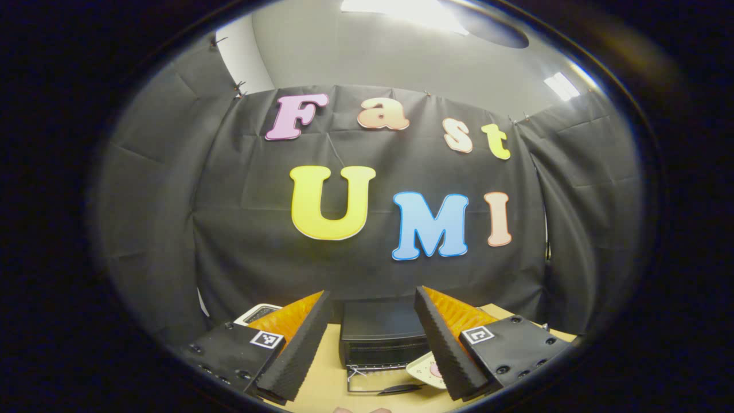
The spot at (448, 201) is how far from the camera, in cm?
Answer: 77.7 cm.
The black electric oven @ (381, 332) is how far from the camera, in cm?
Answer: 37.7 cm.
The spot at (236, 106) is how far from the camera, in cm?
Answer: 73.1 cm.
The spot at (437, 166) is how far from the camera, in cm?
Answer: 79.4 cm.
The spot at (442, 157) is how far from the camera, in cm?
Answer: 80.3 cm.
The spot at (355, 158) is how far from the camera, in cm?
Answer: 77.1 cm.
